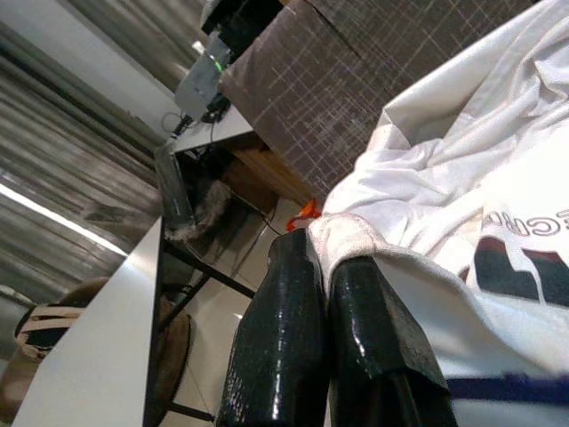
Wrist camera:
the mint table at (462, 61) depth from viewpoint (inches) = not in view
deeper object, pixel (354, 196) vs pixel (540, 189) = pixel (354, 196)
pixel (528, 95) ↔ pixel (393, 253) distance (inches) = 12
white cloth (x, y) = (351, 241)
